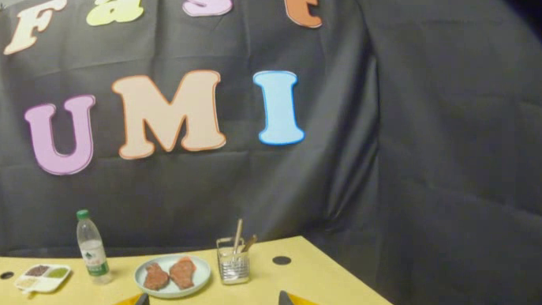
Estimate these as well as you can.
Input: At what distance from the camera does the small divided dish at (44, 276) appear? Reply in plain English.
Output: Roughly 443mm from the viewpoint.
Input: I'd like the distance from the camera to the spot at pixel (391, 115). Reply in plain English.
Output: About 995mm from the camera.
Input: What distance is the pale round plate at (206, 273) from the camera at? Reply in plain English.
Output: Depth: 602mm.
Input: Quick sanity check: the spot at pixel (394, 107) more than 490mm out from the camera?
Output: Yes
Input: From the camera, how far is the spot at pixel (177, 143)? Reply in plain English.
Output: I'd estimate 866mm.
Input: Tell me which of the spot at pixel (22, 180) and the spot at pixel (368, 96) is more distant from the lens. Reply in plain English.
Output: It's the spot at pixel (368, 96).
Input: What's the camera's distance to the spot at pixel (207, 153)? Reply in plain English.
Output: It's about 901mm away.
